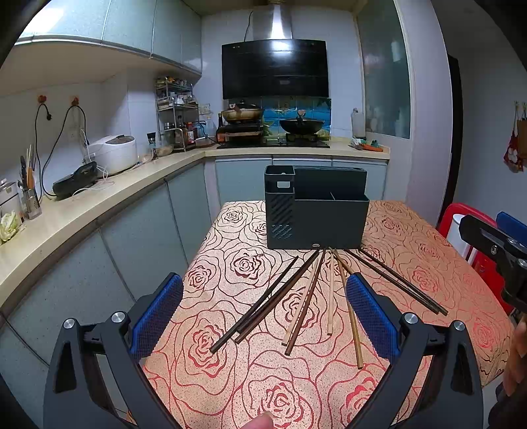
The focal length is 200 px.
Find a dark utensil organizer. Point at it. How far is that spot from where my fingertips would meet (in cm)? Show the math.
Where the fingertips would meet: pixel (262, 271), depth ~ 13.1 cm
Dark utensil organizer: pixel (315, 207), depth ~ 37.6 cm
Ahead = object depth - fingertip depth = 37.6 - 13.1 = 24.5 cm
Right of the fingertips ~ 10.0 cm
Down from the fingertips ~ -5.6 cm
Distance = sqrt(ahead**2 + right**2 + down**2) = sqrt(24.5**2 + 10.0**2 + (-5.6)**2) = 27.0 cm
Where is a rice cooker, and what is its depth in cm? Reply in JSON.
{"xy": [114, 154], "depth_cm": 78.8}
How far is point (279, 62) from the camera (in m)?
1.233
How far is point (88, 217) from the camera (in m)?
0.411
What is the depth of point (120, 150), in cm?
81.2
